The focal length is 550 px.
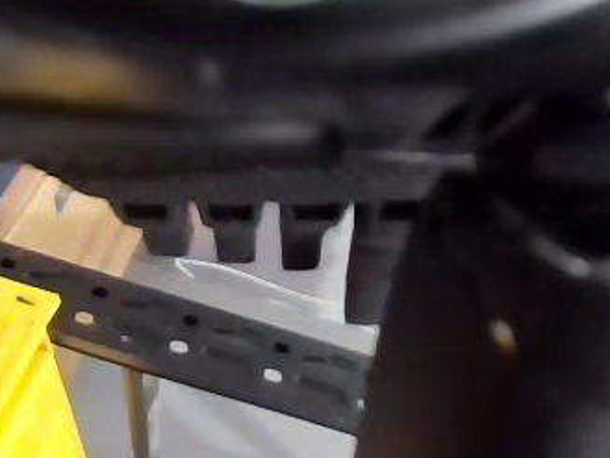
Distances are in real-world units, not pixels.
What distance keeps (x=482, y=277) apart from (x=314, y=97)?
0.023 metres

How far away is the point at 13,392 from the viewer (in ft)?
0.973

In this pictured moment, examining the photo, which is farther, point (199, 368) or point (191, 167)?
point (199, 368)

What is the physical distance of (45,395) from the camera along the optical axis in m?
0.337

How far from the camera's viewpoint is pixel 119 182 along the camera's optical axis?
0.068m

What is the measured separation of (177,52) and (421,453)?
4.5cm

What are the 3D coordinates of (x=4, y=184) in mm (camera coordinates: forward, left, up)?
(483, 264, 39)

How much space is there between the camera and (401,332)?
0.200ft

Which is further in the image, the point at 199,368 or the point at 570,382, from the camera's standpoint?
the point at 199,368

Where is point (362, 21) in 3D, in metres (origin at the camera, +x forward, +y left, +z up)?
(0.049, -0.004, 0.016)

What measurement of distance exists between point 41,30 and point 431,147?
0.122 feet

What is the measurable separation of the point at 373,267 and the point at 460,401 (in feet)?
0.140

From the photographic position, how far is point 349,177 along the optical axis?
0.065 m

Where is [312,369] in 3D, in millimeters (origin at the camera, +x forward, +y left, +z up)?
(342, -5, -90)

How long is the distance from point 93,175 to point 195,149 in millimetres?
15

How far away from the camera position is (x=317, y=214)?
0.086 m

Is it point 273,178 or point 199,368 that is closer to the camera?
point 273,178

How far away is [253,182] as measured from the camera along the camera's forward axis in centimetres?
6.7

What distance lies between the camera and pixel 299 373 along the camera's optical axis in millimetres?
338

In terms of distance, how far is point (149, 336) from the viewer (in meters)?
0.327

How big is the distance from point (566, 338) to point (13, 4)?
0.172ft
